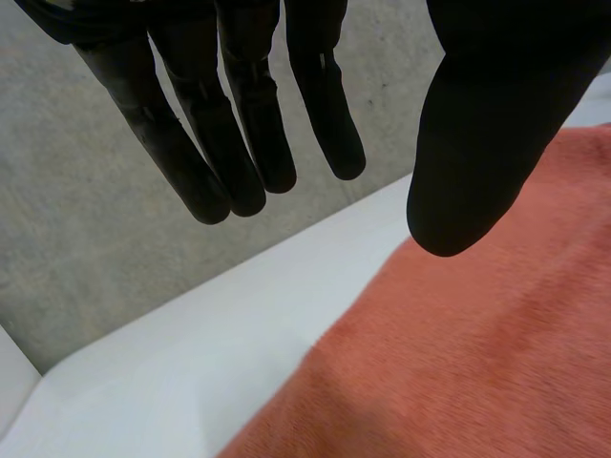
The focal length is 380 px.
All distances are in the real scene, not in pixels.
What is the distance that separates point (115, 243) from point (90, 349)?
0.161 m

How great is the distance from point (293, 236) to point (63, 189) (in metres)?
0.352

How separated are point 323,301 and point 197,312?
0.205 m

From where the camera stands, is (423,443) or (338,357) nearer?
(423,443)

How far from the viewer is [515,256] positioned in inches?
12.66

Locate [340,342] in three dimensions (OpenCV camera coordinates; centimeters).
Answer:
(2.8, 9.2, 31.3)

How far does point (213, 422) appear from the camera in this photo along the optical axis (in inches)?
11.42

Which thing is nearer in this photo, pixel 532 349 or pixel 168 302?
pixel 532 349

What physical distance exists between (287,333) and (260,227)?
11.58 inches

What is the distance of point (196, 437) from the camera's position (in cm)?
28.2

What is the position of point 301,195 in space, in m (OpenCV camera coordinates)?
(-0.009, -0.064, 0.646)

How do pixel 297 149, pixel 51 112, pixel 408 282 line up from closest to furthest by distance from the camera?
pixel 408 282 < pixel 51 112 < pixel 297 149

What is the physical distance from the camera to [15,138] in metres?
0.504

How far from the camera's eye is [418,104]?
697mm

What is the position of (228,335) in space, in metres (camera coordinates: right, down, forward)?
(-0.085, 0.114, 0.411)

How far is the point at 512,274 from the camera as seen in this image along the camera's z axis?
0.301m

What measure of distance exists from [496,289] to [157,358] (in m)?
0.364

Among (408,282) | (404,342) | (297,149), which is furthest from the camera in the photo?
(297,149)

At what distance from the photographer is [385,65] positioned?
66.0cm

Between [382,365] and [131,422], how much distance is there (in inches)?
9.27

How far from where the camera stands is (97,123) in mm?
530

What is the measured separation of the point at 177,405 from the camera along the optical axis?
330 millimetres

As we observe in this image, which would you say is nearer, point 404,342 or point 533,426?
point 533,426
